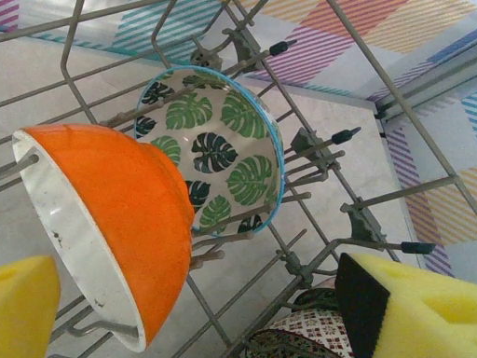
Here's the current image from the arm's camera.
Query: If the goal is to get the orange bowl seen at 122,209 nearer the photo's vertical midline, should I tap its right or left side?
Result: left
Query: Would the orange bowl seen at 122,209 be on the right or left hand side of a person looking over the camera's shoulder?
Result: left
